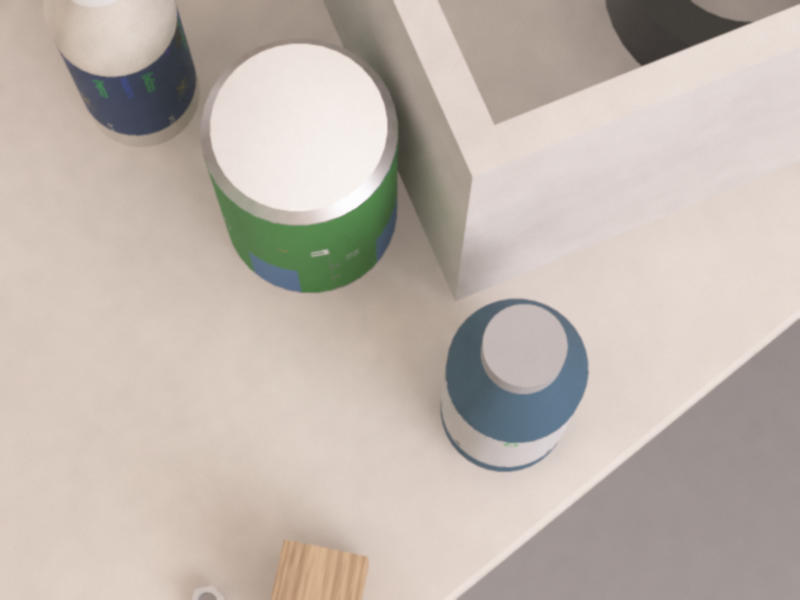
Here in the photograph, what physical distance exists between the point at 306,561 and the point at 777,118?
0.25m

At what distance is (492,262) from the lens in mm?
707

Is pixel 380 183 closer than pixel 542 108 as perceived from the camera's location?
No

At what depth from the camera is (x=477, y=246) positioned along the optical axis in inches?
26.49

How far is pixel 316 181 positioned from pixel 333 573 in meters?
0.16

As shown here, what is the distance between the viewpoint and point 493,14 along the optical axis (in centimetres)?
77.6

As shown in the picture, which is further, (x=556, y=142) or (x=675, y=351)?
(x=675, y=351)

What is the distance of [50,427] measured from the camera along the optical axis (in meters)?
0.73

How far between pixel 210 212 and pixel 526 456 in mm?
178

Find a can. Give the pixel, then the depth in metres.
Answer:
(304, 163), 0.646 metres

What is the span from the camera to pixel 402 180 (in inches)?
29.85

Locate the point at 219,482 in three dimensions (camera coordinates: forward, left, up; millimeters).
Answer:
(727, 75, -76)

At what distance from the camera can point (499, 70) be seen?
30.29 inches

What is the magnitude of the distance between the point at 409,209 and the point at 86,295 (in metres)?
0.14

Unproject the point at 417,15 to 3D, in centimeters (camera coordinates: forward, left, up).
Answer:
(59.6, -0.6, 9.7)

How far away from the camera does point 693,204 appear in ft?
2.48

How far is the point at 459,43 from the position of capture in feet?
2.53

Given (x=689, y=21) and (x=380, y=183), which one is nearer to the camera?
(x=380, y=183)
